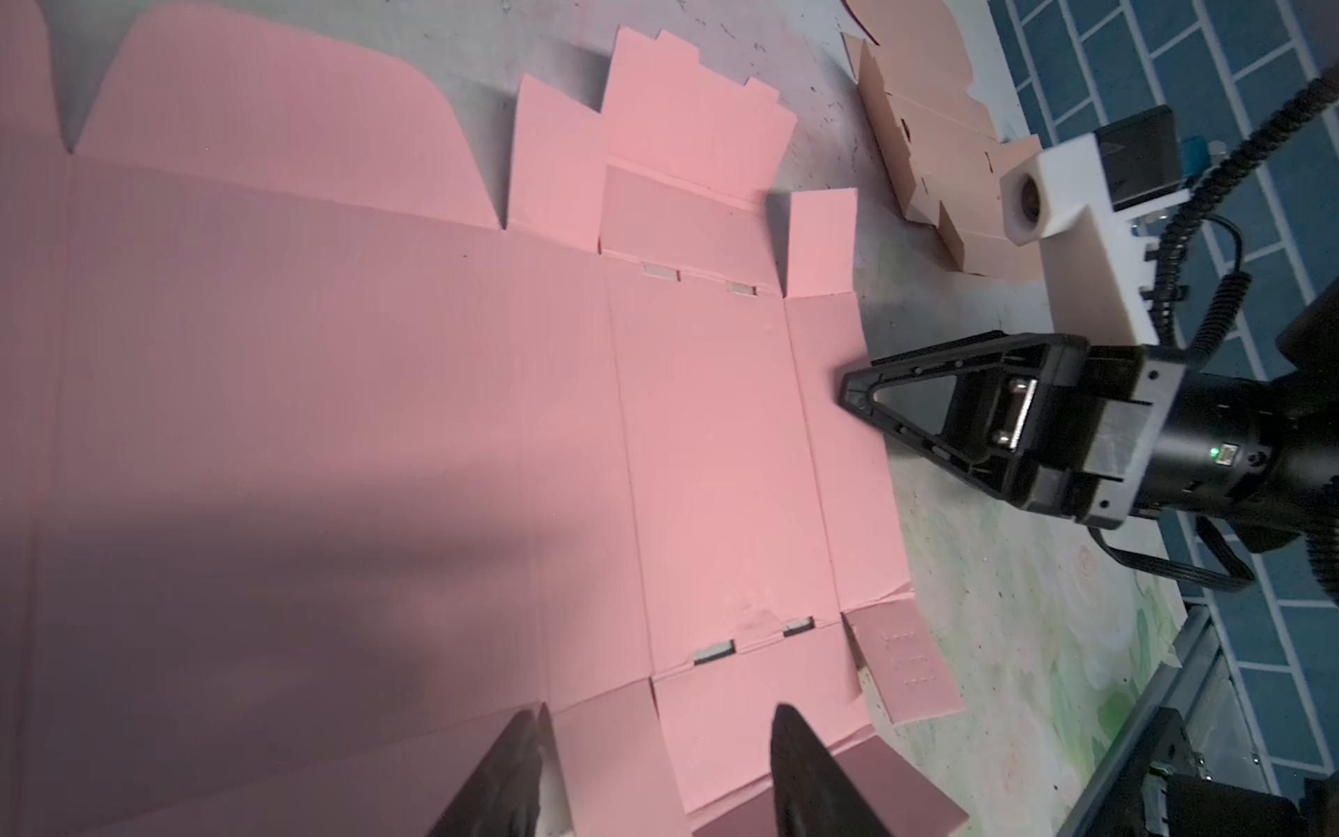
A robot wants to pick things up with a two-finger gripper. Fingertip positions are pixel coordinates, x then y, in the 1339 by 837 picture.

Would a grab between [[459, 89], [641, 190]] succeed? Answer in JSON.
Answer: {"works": true}

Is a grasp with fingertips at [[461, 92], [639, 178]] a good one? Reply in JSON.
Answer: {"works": true}

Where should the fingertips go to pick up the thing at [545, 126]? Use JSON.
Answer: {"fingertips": [[481, 128], [623, 192]]}

